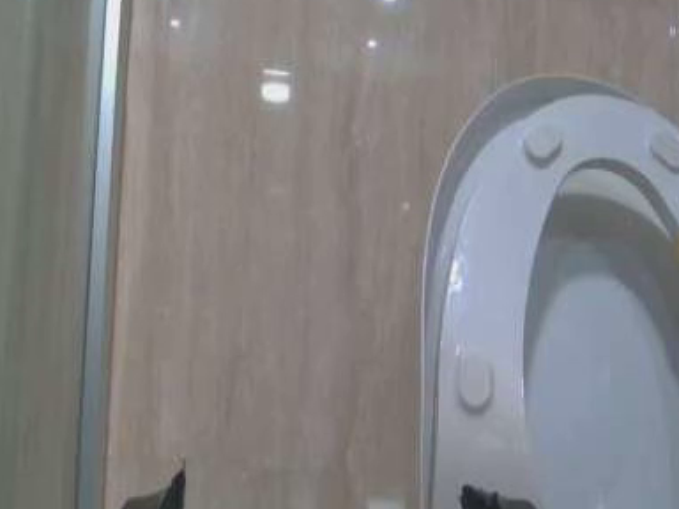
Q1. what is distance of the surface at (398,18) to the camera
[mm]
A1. Estimated at 938 millimeters.

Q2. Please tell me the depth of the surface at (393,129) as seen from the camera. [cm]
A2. Roughly 91.5 centimeters.

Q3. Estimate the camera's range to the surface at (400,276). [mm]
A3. Depth: 884 millimeters.

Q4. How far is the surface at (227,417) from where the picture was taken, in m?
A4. That's 0.813 meters.

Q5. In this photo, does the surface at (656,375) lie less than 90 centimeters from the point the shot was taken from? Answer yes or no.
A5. Yes

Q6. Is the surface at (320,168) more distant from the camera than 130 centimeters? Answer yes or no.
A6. No

